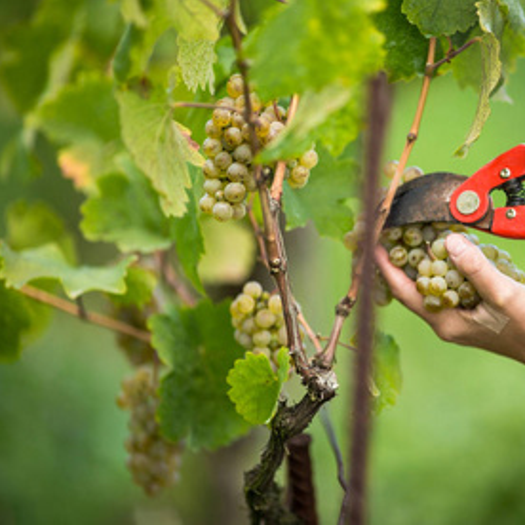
Could you tell me the width of the metal blade? Tell me briefly.
It measures about 0.030 m.
What's the distance between the grape stem at (383, 213) and the bunch of grapes at (432, 259)? Tell me briefly.
Straight line: 0.055 m.
